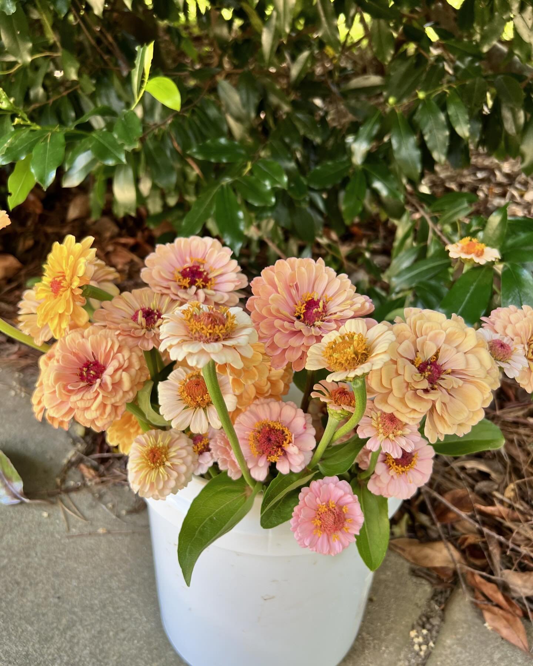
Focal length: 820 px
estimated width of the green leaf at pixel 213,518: 0.048 m.
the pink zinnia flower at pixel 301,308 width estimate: 0.100 m.
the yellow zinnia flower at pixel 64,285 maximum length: 0.102 m.
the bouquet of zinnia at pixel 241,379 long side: 0.509 m.
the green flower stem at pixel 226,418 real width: 0.009 m.
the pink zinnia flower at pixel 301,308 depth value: 0.787 m.
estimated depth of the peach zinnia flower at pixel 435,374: 0.725 m.
